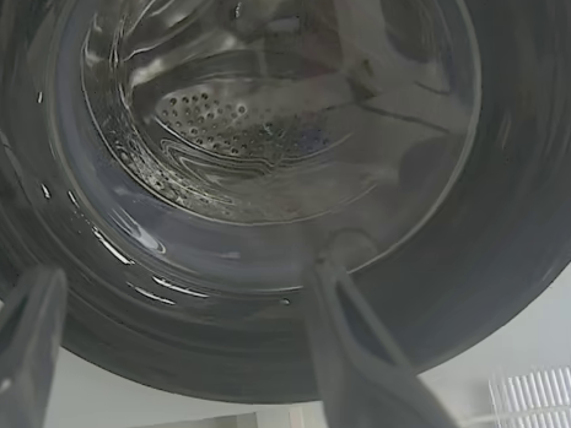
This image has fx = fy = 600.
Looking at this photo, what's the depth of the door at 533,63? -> 39.9 cm
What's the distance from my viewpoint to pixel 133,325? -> 49.3 cm
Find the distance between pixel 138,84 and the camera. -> 46.3 cm
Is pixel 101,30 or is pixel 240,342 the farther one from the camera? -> pixel 240,342
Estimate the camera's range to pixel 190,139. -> 49.1 cm
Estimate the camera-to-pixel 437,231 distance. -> 47.0 cm
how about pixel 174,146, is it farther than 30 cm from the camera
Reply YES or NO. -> YES
